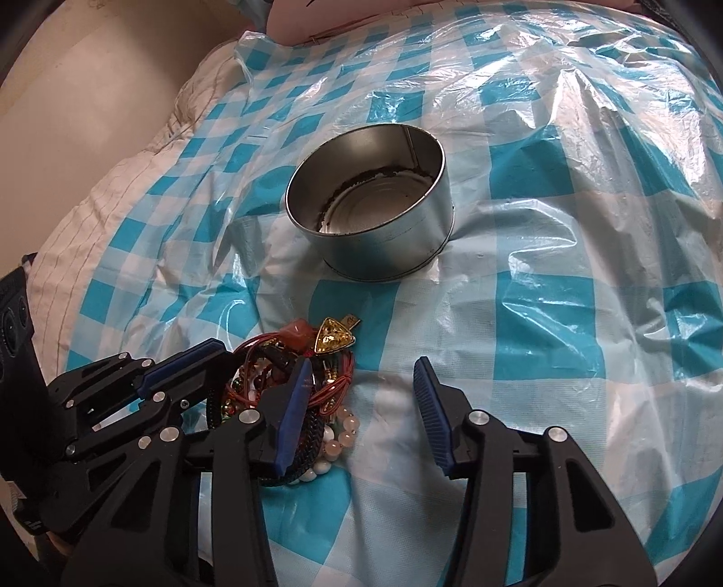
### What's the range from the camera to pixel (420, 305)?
approx. 5.8 inches

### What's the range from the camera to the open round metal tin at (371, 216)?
approx. 7.6 inches

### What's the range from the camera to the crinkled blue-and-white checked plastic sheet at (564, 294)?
approx. 4.4 inches

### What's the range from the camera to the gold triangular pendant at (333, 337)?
approx. 5.5 inches

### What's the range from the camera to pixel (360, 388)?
approx. 5.4 inches

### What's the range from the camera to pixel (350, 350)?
approx. 5.7 inches

